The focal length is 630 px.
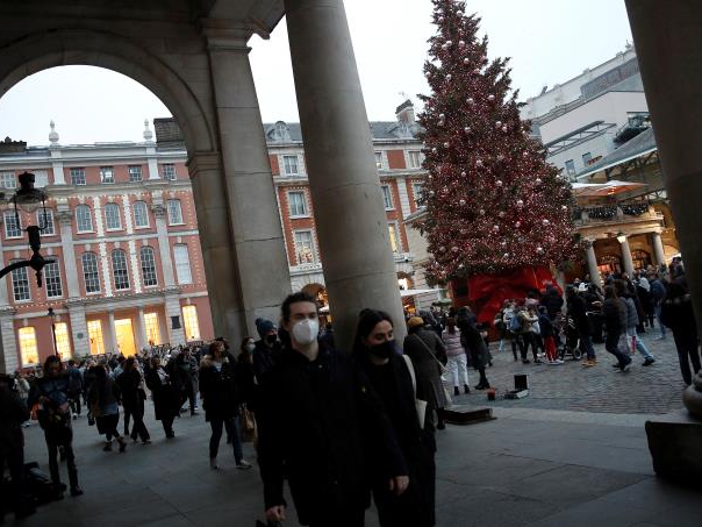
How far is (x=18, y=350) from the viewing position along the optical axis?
45.3 m

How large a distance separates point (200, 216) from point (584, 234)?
26069 mm

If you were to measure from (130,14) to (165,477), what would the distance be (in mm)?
7580

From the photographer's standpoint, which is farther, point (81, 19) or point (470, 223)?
point (470, 223)

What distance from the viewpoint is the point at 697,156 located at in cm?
416

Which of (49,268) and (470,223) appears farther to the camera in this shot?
(49,268)

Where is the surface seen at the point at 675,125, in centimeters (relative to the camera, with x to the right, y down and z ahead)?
(223, -95, 428)

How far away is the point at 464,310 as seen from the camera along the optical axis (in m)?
15.4

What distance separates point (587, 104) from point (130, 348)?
39660 millimetres

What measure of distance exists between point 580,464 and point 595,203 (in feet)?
103

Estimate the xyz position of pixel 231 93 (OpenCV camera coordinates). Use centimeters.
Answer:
(-212, -302, 1114)

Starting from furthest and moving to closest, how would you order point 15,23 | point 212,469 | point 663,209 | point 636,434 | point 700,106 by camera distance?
point 663,209, point 15,23, point 212,469, point 636,434, point 700,106

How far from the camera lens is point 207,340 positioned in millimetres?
50428

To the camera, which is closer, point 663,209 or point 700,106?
point 700,106

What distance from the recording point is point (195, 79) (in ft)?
36.2

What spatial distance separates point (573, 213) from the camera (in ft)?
90.0

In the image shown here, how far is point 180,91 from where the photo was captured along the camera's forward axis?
1097 centimetres

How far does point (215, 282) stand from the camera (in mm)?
10746

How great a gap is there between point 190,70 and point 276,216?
9.95 feet

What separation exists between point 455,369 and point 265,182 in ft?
19.5

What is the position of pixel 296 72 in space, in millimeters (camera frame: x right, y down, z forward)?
(-647, -2281, 7489)

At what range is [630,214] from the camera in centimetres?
3428

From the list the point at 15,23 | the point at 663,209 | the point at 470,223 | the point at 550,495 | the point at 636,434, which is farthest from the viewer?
the point at 663,209
